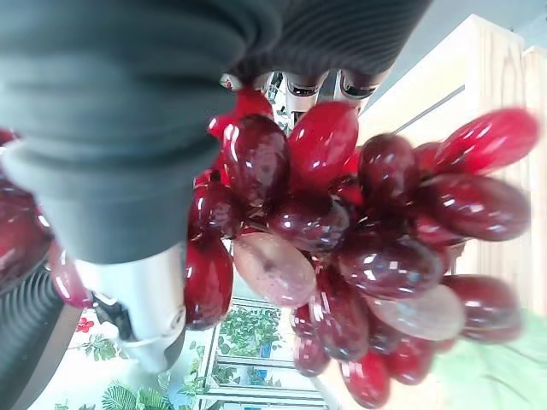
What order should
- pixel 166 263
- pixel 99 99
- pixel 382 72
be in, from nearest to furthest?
pixel 99 99 → pixel 166 263 → pixel 382 72

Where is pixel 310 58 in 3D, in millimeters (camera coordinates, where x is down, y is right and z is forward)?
(-42, 13, 72)

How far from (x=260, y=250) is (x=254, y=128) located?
0.130 ft

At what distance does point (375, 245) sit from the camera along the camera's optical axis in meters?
0.081

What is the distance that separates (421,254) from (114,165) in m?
0.080

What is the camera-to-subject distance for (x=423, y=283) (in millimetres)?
77

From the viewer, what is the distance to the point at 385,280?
78mm

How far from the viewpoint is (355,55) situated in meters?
0.075

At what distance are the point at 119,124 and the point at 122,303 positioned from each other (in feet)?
0.144

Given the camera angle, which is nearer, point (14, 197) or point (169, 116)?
point (169, 116)

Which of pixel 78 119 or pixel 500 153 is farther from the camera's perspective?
pixel 500 153

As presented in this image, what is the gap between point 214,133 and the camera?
9.2cm

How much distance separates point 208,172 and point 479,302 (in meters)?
0.106

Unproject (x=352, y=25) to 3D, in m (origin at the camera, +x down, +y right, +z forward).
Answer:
(-0.045, 0.021, 0.063)

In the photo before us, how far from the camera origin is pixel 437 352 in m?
0.112

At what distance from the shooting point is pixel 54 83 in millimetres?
38

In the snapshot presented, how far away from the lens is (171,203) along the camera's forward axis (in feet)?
0.184

